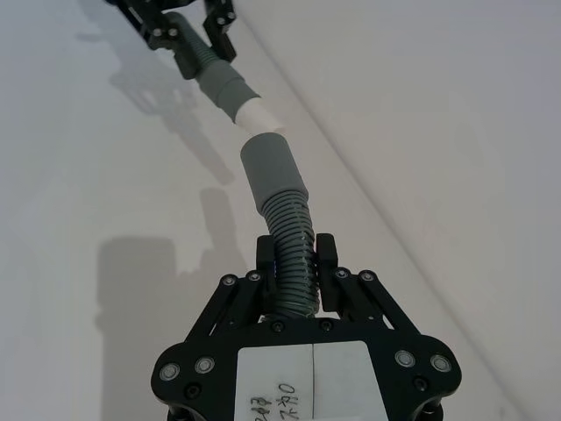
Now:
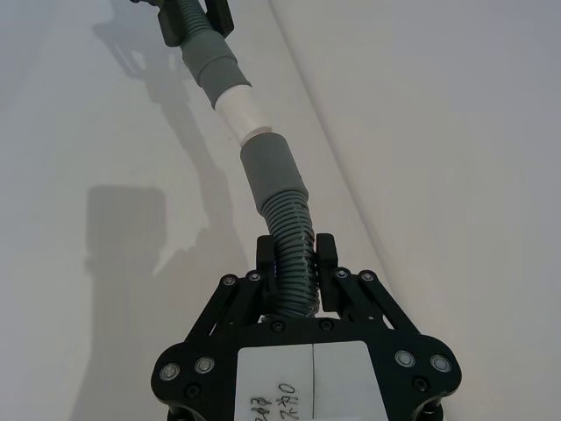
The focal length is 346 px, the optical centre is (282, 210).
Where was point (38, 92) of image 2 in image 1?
[79, 142]
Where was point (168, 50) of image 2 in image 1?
[172, 85]
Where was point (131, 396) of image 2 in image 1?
hidden
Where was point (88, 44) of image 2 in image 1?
[106, 95]
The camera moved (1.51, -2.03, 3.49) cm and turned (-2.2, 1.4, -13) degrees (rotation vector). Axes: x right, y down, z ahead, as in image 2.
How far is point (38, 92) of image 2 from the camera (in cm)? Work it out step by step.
Match in image 1: (79, 142)
Lens distortion: small
Corrected for the turn = (79, 142) rotated by (2.2, -1.4, 13) degrees = (88, 81)
Parallax in x = 88 - 38 = 50 px
Pixels from centre = 88 - 282 = -194 px
Depth = (focal length * move right - pixels from centre * move ahead) / parallax = (346 * 1.51 - (-194) * 3.49) / 50 = (522.46 - (-677.06)) / 50 = 1199.52 / 50 = 24.0 cm
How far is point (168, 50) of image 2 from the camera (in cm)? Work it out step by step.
Match in image 1: (172, 85)
Lens distortion: small
Corrected for the turn = (172, 85) rotated by (2.2, -1.4, 13) degrees = (194, 46)
Parallax in x = 194 - 168 = 26 px
Pixels from centre = 194 - 282 = -88 px
Depth = (focal length * move right - pixels from centre * move ahead) / parallax = (346 * 1.51 - (-88) * 3.49) / 26 = (522.46 - (-307.12)) / 26 = 829.58 / 26 = 31.9 cm
